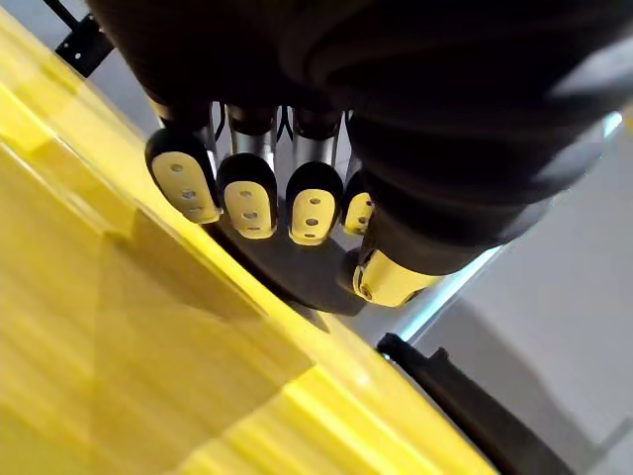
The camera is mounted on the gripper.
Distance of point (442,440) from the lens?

3.6 in

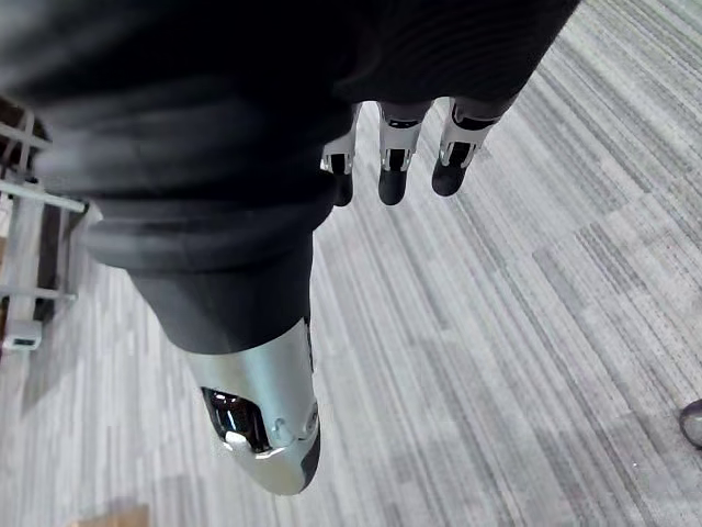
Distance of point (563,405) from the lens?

19.7 in

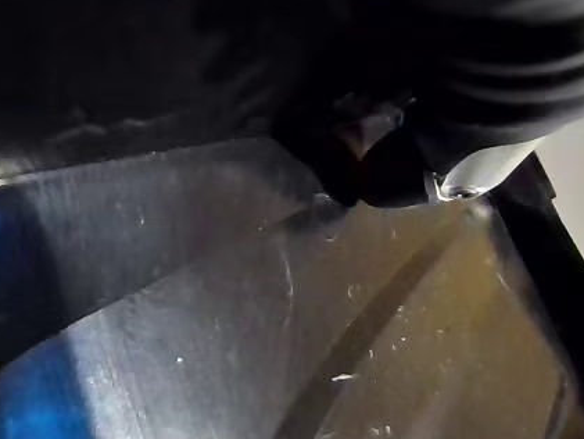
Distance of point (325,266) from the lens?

4.3 in

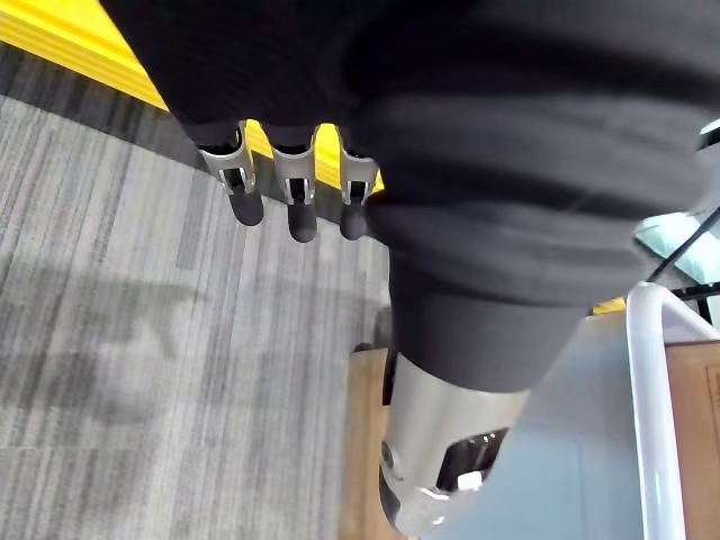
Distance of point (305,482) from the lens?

22.5 in

